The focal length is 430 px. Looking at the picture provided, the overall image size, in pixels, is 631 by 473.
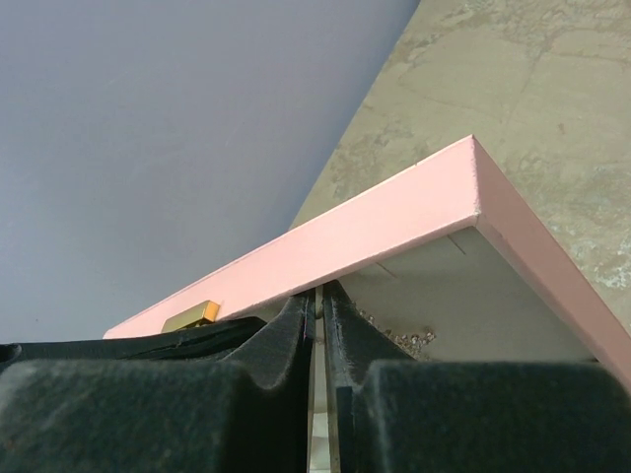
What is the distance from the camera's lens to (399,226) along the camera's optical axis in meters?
0.105

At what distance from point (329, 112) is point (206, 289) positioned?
460mm

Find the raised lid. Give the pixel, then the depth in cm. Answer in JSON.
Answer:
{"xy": [372, 222], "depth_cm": 11.5}

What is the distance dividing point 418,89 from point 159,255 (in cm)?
37.7

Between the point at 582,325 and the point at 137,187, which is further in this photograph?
the point at 137,187

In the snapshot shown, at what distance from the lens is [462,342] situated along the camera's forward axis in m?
0.143

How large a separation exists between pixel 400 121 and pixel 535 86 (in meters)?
0.154

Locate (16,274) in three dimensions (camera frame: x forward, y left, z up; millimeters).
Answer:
(475, 332, -42)

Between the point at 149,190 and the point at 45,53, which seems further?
the point at 149,190

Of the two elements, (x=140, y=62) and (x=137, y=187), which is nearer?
(x=140, y=62)

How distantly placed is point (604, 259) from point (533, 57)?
213 millimetres

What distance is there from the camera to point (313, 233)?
135 millimetres

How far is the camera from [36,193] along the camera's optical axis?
460mm

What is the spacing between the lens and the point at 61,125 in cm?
45.1

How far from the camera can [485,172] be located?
0.102m

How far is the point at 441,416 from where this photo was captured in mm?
31

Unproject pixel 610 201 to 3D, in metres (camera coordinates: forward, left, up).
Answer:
(0.299, -0.211, 0.025)

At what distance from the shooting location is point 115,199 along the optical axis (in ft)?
1.643
